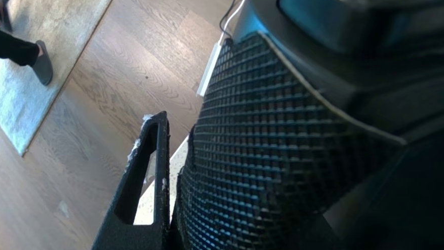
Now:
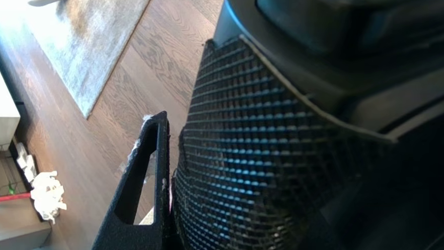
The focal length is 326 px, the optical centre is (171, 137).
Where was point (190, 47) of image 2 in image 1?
[133, 79]
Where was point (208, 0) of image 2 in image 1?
[151, 35]
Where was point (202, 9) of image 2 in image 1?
[145, 44]
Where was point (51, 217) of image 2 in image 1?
out of view
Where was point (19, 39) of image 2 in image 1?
out of view
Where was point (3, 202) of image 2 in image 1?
out of view
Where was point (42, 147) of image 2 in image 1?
out of view
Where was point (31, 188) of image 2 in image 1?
out of view
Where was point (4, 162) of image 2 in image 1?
out of view
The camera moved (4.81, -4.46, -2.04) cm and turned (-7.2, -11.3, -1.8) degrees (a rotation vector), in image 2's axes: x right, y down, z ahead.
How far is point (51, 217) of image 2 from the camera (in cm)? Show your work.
In image 1: out of view, so can't triangulate
Depth ≈ 241.9 cm
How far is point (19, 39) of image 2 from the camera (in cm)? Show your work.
In image 1: out of view, so can't triangulate
Depth ≈ 276.2 cm
